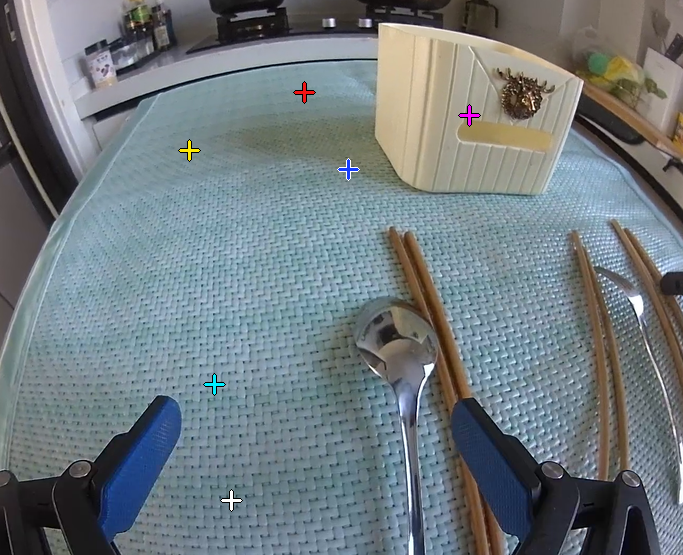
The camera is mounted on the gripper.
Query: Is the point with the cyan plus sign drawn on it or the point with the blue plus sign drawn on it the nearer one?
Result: the point with the cyan plus sign drawn on it
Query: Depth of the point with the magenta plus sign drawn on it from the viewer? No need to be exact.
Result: 20 cm
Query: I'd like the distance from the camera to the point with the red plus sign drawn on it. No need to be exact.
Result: 47 cm
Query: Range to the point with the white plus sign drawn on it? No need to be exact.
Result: 14 cm
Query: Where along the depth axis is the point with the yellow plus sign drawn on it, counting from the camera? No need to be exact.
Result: 36 cm
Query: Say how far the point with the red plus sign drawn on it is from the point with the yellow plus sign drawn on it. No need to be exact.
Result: 22 cm
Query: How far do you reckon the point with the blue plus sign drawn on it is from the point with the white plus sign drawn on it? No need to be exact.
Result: 30 cm
